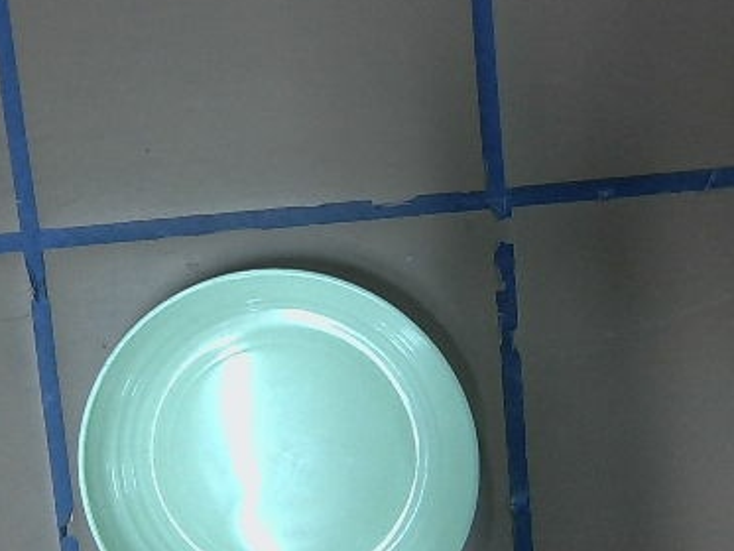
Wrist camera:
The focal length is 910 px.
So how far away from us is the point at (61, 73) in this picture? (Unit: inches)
18.1 inches, roughly.
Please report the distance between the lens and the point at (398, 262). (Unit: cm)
Close to 46.7 centimeters.
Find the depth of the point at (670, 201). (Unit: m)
Depth: 0.463 meters.
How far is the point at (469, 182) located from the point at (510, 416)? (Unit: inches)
Just about 4.8 inches.
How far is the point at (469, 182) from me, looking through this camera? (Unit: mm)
About 463 millimeters from the camera.
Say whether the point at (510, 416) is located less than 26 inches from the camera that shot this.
Yes.
